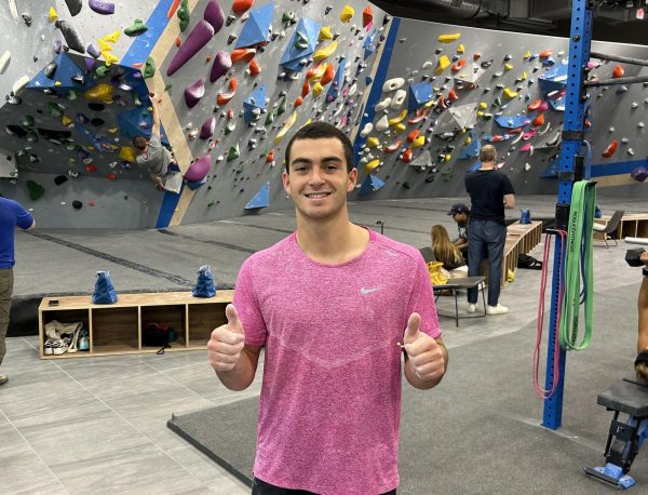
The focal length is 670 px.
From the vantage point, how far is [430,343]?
1364mm

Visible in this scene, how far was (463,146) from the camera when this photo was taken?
15477 mm

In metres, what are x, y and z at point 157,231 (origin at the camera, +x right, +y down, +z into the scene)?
(-2.32, -0.22, 9.29)

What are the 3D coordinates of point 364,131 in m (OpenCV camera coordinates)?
(0.81, -2.32, 13.33)

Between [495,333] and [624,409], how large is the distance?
2.74 m

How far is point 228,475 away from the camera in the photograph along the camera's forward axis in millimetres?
3133

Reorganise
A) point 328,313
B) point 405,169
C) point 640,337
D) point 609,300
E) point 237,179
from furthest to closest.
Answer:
1. point 405,169
2. point 237,179
3. point 609,300
4. point 640,337
5. point 328,313

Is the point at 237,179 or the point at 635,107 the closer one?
the point at 237,179

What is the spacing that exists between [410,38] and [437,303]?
7.22 m

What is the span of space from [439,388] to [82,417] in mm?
2162

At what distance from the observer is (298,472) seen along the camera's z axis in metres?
1.50

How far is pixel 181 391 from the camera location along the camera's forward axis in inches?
167

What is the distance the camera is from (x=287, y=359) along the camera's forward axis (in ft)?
4.84

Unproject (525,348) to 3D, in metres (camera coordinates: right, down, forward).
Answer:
(1.58, 0.79, 5.25)

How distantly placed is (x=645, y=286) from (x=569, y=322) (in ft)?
1.94

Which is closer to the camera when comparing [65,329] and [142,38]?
[65,329]

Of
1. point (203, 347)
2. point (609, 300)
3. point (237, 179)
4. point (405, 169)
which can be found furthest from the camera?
point (405, 169)

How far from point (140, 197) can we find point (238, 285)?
8122 millimetres

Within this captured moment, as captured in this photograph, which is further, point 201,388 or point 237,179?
point 237,179

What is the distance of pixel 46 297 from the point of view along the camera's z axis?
522cm

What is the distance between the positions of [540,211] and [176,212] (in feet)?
24.5

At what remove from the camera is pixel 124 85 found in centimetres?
729

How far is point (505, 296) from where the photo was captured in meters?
7.25
